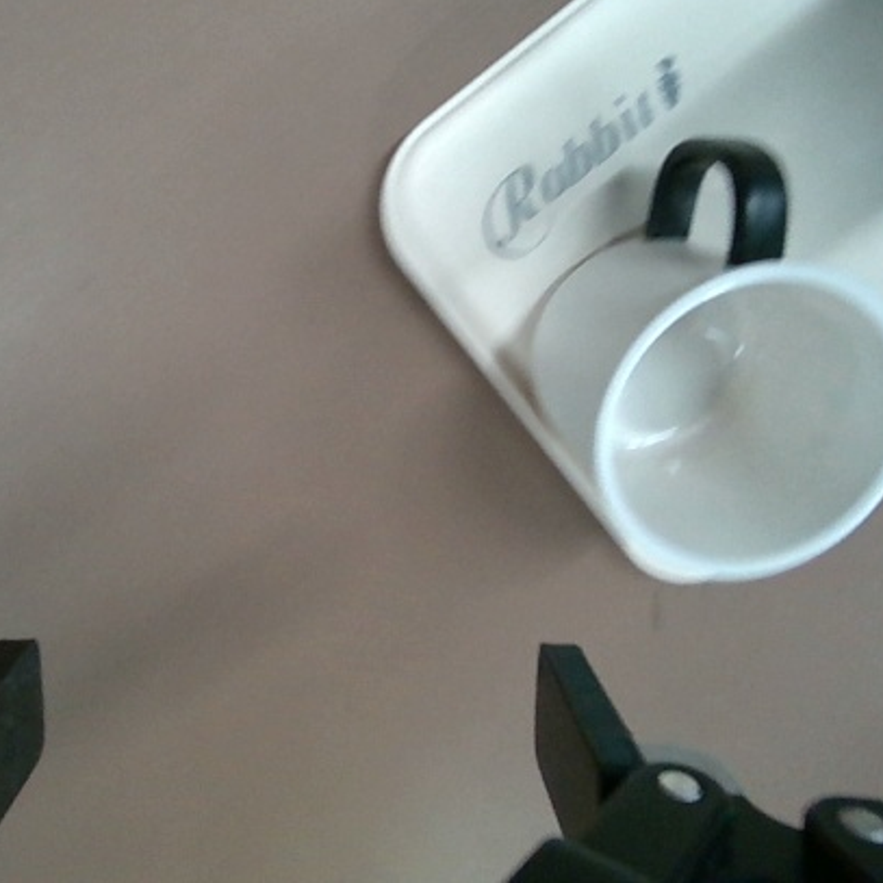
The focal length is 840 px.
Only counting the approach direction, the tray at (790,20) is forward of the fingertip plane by 0.14 meters.
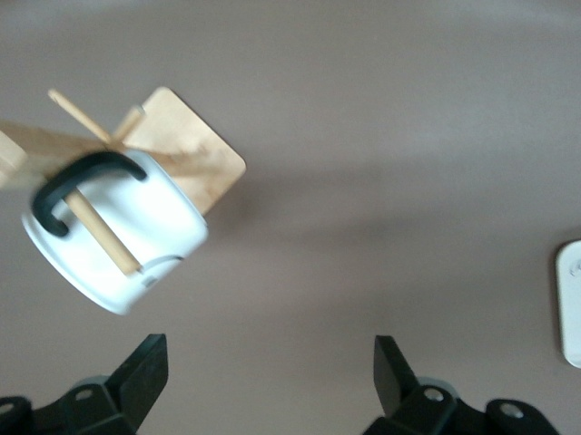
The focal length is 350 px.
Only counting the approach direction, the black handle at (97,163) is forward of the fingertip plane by 0.04 meters.
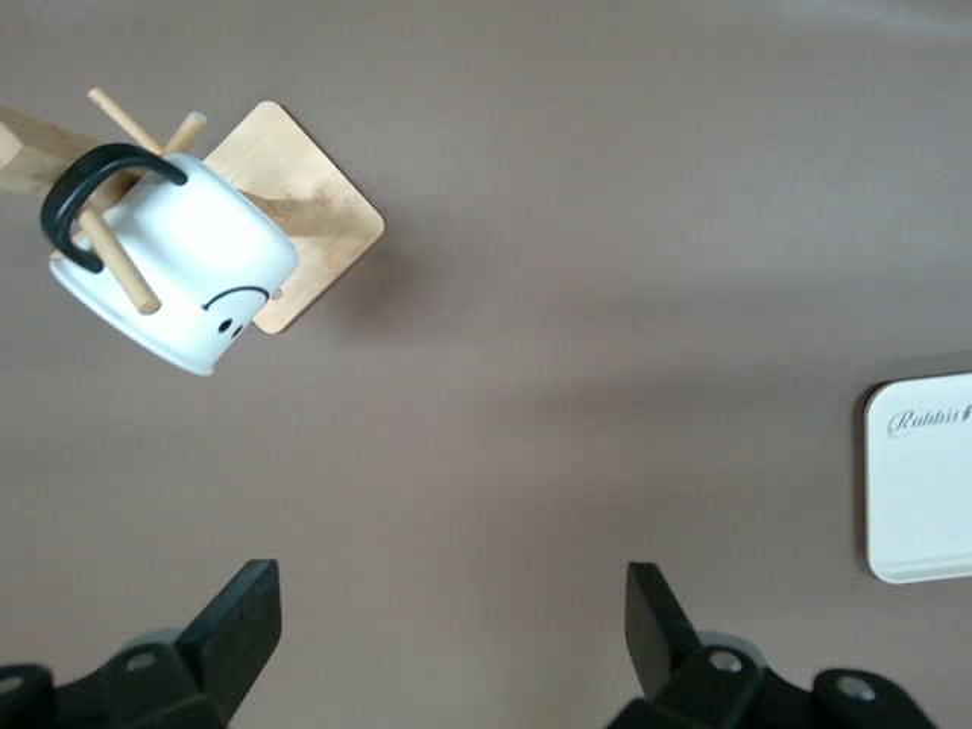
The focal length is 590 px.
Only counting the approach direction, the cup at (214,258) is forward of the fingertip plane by 0.14 meters.
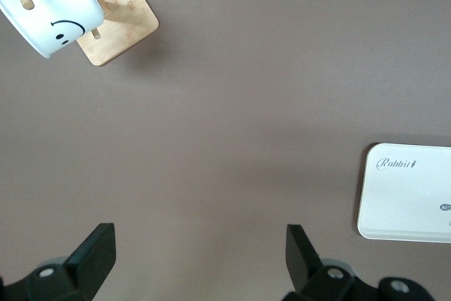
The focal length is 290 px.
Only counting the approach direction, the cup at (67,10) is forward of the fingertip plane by 0.17 meters.
